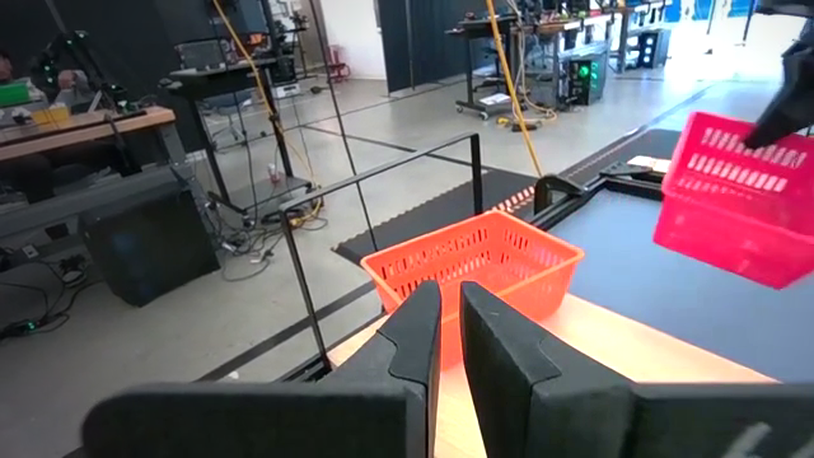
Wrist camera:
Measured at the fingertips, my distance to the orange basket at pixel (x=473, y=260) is 30 cm.
